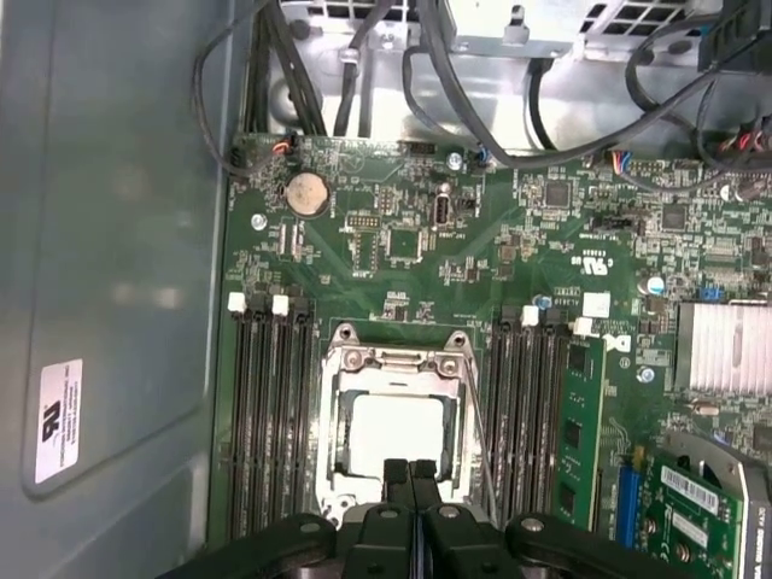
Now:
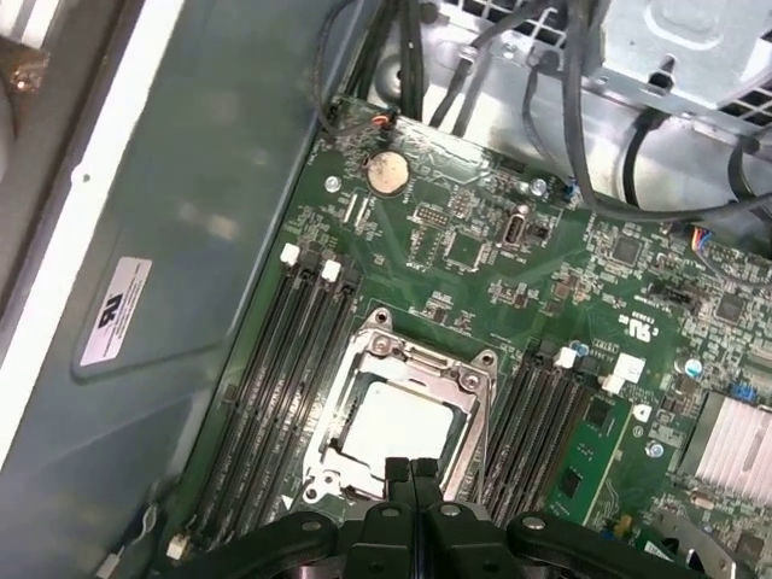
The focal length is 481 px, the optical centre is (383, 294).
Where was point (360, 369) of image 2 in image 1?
[340, 389]
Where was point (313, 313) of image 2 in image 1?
[279, 349]
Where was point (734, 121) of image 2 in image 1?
[621, 38]
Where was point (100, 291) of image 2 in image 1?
[31, 407]
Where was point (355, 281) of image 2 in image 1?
[306, 308]
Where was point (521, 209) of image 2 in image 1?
[443, 187]
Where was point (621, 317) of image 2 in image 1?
[574, 259]
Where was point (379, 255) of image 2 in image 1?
[324, 274]
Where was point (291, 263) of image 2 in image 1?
[240, 310]
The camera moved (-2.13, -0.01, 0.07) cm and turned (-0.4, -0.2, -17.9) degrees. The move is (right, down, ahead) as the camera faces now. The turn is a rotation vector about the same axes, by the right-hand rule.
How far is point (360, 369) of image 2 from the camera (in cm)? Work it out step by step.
Same point in image 1: (340, 389)
Lens distortion: small
With the camera's turn undone = (340, 389) rotated by (0.4, 0.2, 17.9) degrees = (315, 368)
Shift in x = 315 - 360 = -45 px
Pixels from centre = 315 - 383 = -68 px
Depth = (focal length × move right - pixels from centre × move ahead) / shift = (481 × (-2.13) - (-68) × 0.07) / (-45) = (-1024.53 - (-4.76)) / (-45) = -1019.77 / (-45) = 22.7 cm
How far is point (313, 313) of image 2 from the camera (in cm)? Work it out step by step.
Same point in image 1: (279, 349)
Lens distortion: small
With the camera's turn undone = (279, 349) rotated by (0.4, 0.2, 17.9) degrees = (269, 311)
Shift in x = 269 - 313 = -44 px
Pixels from centre = 269 - 383 = -114 px
Depth = (focal length × move right - pixels from centre × move ahead) / shift = (481 × (-2.13) - (-114) × 0.07) / (-44) = (-1024.53 - (-7.98)) / (-44) = -1016.55 / (-44) = 23.1 cm
